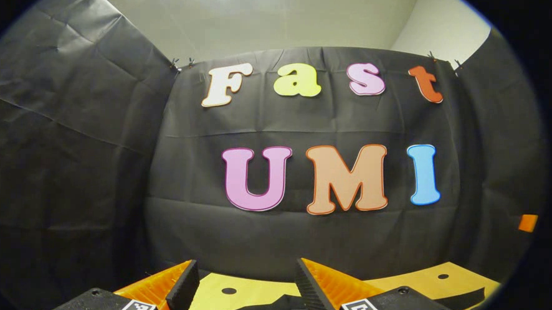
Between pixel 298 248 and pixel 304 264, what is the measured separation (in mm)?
636

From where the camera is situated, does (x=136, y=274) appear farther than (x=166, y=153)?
No

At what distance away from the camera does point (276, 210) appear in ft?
2.389

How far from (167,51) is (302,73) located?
1163mm

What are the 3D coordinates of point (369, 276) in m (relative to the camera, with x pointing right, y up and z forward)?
(0.418, -0.563, 0.614)

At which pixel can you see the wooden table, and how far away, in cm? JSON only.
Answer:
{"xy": [218, 307], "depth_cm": 37.6}

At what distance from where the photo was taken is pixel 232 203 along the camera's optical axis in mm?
756

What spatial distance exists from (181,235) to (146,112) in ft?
2.370

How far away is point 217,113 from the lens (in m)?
0.940

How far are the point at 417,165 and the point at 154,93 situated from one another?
1389 mm

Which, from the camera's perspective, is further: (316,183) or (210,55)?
(210,55)

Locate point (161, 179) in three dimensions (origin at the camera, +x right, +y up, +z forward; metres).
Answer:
(-0.550, -0.131, 0.834)

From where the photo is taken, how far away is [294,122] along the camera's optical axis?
0.859 metres

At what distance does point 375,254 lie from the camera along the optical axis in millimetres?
641

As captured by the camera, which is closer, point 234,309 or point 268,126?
point 234,309

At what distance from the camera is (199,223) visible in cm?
73.8

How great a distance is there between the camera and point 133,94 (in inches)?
28.58

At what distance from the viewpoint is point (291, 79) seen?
3.151ft
